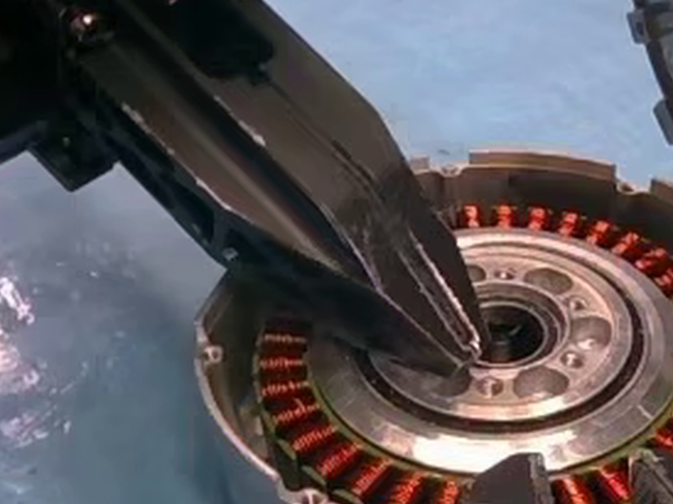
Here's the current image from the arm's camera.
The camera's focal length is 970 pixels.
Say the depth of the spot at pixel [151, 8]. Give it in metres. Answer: ~0.155 metres
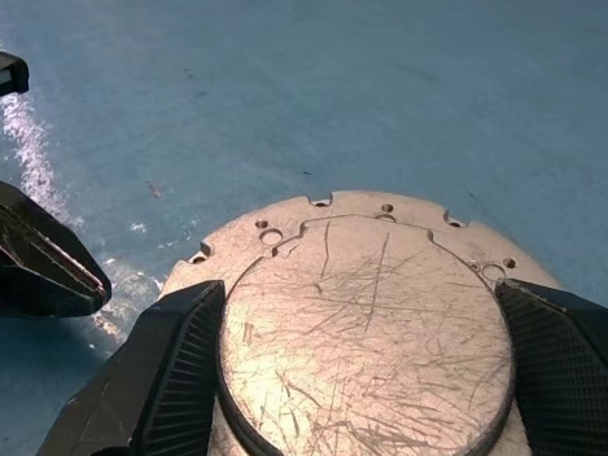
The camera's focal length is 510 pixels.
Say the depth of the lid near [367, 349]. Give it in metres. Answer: ~0.093 metres
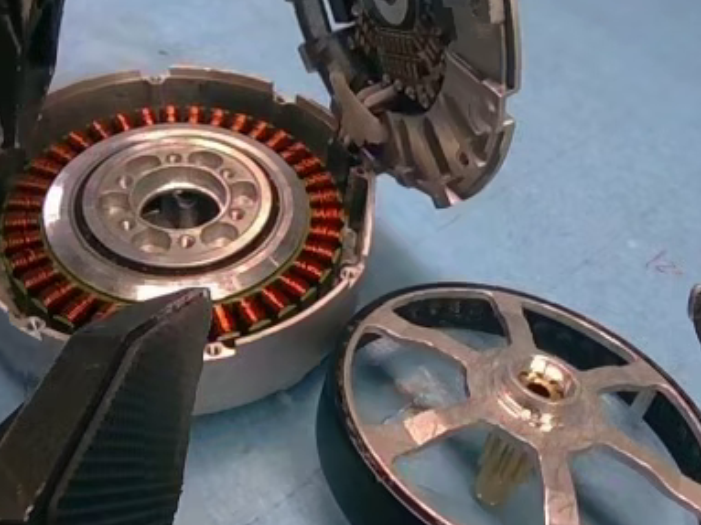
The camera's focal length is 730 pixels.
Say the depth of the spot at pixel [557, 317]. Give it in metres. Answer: ~0.189 metres
